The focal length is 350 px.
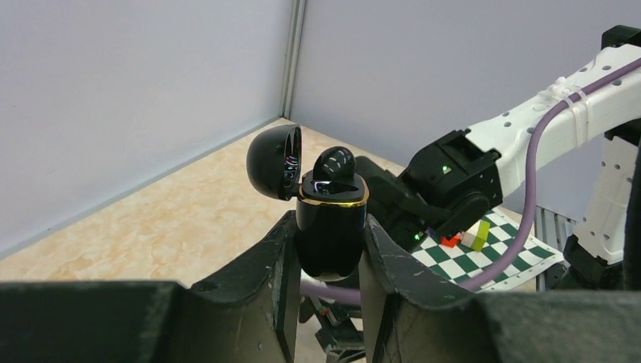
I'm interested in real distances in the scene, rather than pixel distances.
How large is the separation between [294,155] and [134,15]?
0.572 metres

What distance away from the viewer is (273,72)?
0.945 meters

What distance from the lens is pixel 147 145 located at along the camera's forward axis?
0.668m

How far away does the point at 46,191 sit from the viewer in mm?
534

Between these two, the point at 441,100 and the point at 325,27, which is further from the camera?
the point at 325,27

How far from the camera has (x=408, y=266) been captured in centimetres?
8.7

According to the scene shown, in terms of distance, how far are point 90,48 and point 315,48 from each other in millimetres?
565

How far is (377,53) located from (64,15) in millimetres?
640

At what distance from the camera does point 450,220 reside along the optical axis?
0.312 m

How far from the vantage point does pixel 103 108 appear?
563 mm

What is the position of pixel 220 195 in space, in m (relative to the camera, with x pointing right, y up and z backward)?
(-0.192, -0.026, -0.677)

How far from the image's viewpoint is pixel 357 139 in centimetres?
100.3

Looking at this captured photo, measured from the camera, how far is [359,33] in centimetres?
86.8

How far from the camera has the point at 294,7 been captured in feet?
2.945

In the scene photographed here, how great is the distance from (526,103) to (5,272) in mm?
663

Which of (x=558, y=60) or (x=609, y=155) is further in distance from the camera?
(x=558, y=60)

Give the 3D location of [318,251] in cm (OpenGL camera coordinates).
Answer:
(-0.1, -2.1, -10.6)

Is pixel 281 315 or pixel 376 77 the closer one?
pixel 281 315

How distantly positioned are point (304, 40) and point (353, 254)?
0.932 metres

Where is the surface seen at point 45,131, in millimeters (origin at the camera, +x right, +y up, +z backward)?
(-391, 71, -499)

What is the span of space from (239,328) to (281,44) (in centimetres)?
96.3

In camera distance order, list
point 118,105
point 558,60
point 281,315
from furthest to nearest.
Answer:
point 558,60 > point 118,105 > point 281,315

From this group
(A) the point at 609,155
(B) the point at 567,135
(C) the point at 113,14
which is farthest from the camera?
(C) the point at 113,14
